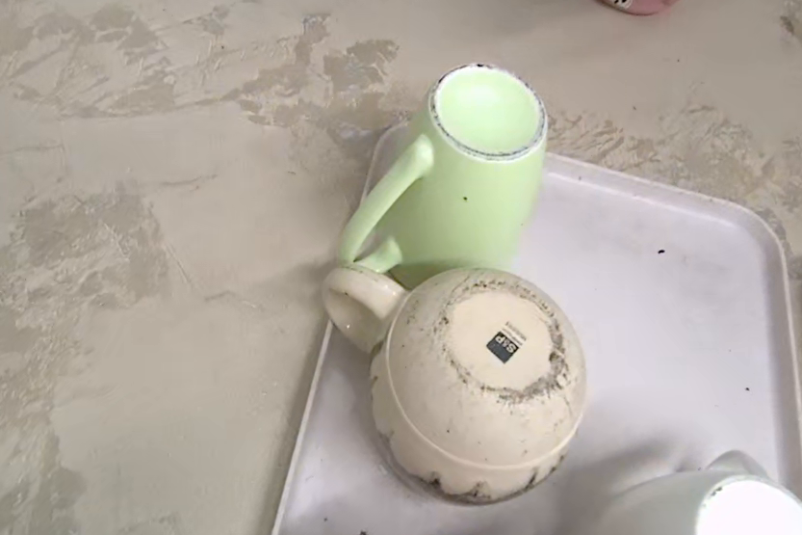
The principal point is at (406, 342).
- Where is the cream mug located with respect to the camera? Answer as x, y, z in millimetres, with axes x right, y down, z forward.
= (45, 24, 259)
